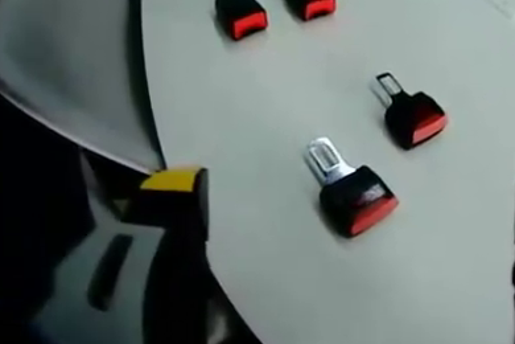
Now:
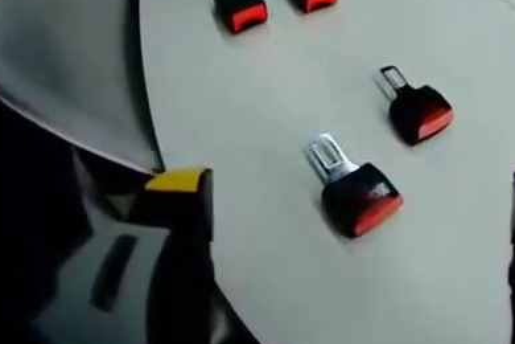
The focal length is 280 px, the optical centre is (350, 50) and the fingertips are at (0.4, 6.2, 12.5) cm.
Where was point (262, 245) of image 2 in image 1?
[261, 245]
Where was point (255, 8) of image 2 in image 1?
[255, 16]
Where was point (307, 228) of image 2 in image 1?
[304, 229]
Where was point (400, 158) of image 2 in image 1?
[395, 161]
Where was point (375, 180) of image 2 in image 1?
[371, 182]
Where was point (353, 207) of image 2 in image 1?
[349, 208]
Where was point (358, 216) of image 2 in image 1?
[354, 216]
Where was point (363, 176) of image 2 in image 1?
[359, 178]
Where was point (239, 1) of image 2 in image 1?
[240, 9]
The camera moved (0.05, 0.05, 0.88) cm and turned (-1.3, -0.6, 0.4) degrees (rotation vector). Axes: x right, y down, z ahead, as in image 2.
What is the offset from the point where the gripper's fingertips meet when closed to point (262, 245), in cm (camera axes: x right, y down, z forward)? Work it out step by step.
Match in image 1: (261, 245)
Lens distortion: too large to triangulate
Estimated depth: about 16.4 cm
Right of the camera: about -6.6 cm
Down from the camera: about 14.5 cm
From the fingertips = (right, down, depth) - fingertips = (-6.6, 14.5, 16.4) - (0.4, 6.2, 12.5) = (-7.0, 8.3, 3.9) cm
Between the fingers? no
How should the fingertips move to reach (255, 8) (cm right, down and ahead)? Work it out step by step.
Match in image 1: (255, 16)
Lens distortion: small
With the camera's turn undone = (255, 16) rotated by (1.3, 0.6, -0.4) degrees = (258, 10)
Disparity in x = 258 - 255 = 3 px, too small to triangulate
Estimated depth: about 30.4 cm
Right of the camera: about -10.8 cm
Down from the camera: about -4.8 cm
From the fingertips = (right, down, depth) - fingertips = (-10.8, -4.8, 30.4) - (0.4, 6.2, 12.5) = (-11.2, -11.0, 17.9) cm
Between the fingers? no
